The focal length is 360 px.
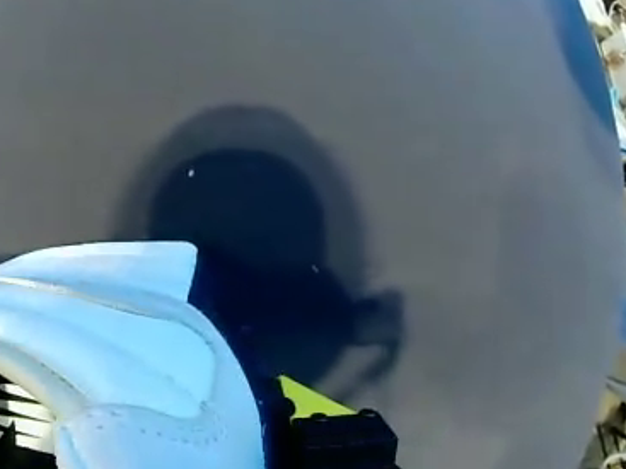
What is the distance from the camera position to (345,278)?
0.147m

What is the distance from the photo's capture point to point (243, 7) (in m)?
0.139

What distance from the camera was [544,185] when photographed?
176mm

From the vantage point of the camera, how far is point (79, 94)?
12.3cm

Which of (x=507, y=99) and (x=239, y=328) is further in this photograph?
(x=507, y=99)

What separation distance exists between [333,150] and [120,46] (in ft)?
0.344

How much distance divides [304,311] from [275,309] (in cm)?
1.2

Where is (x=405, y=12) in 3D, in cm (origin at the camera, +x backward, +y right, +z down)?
(-15.8, 5.3, -11.3)

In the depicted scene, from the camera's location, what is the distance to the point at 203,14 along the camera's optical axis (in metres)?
0.135

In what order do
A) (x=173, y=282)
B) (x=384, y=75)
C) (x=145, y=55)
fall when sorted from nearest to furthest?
(x=173, y=282)
(x=145, y=55)
(x=384, y=75)

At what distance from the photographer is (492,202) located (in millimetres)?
165

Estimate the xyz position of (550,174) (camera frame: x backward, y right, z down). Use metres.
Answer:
(-0.177, 0.142, -0.034)

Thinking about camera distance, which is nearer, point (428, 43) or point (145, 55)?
point (145, 55)

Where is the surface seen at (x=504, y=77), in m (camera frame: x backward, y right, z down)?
(-0.171, 0.113, -0.087)

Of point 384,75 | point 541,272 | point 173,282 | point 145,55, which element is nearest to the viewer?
point 173,282

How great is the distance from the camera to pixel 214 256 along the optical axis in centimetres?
13.6

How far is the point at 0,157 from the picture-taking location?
0.372ft

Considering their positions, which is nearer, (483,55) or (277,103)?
(277,103)

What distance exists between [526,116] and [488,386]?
0.148 meters

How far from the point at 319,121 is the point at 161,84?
0.068m

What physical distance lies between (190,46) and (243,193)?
0.228ft

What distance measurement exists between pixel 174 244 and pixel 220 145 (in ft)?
0.149

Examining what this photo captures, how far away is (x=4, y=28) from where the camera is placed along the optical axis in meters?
0.111
